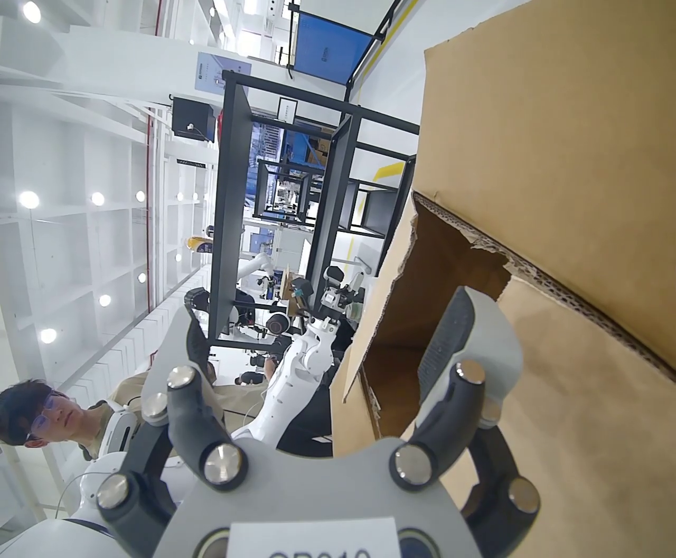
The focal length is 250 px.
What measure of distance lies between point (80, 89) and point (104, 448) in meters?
4.800

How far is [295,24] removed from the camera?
8.939ft

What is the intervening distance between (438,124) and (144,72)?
4683 millimetres

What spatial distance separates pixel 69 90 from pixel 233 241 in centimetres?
460.0

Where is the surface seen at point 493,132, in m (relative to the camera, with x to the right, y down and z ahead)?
(0.106, -0.094, 0.155)

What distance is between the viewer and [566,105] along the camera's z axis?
0.109 m

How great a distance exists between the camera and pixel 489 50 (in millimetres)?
146

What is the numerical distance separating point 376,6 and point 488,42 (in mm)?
3324

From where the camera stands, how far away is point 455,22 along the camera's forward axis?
4.844 ft

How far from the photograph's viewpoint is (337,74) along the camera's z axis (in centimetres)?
348.3

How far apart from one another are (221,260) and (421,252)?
2.076 feet

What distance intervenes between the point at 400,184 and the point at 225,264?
816 millimetres

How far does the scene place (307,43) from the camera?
300.1 centimetres

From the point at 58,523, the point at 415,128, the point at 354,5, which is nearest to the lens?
the point at 58,523

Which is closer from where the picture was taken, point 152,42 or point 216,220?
point 216,220

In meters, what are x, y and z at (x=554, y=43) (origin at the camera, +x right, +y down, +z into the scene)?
(0.112, -0.116, 0.108)

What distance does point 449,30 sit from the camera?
1.530 m

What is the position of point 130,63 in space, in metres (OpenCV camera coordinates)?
(-2.573, -2.854, 3.121)

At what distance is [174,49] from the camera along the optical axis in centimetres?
309.4

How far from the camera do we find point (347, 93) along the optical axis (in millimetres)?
3629

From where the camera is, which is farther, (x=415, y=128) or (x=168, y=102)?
(x=168, y=102)

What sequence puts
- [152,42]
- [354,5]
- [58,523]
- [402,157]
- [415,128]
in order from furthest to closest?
[152,42], [354,5], [402,157], [415,128], [58,523]
